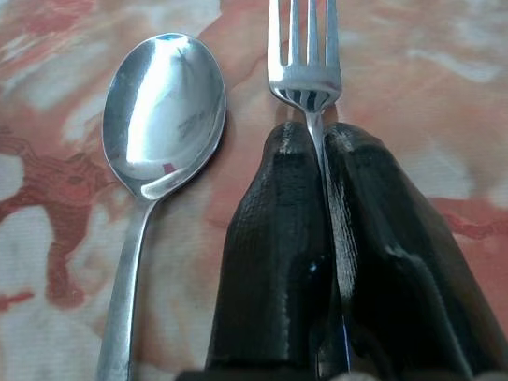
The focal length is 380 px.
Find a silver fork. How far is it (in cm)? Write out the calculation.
Position in the image: (309, 84)
Opposite edges: (268, 71), (340, 71)
Apparent size = 340 - 268 = 72 px
Physical size ~ 2.6 cm
Depth = focal length * physical size / apparent size = 380 * 2.6 / 72 = 13.7 cm
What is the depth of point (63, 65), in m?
0.153
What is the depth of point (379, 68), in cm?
13.1
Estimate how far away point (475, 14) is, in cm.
14.8
